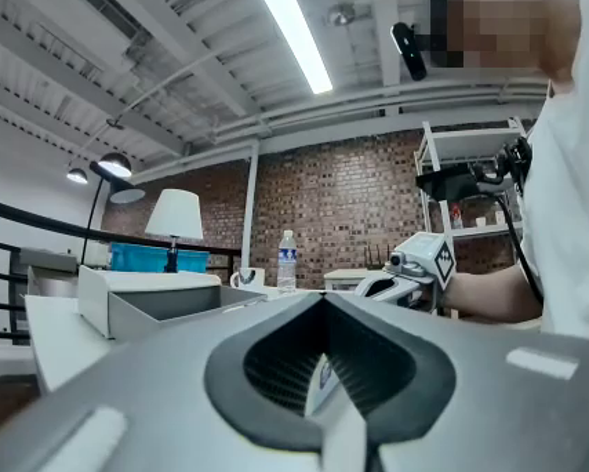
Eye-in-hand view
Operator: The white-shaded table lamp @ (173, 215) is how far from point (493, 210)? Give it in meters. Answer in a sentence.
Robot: The distance is about 2.76 metres.
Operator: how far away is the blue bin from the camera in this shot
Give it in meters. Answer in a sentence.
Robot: I'd estimate 0.84 metres.
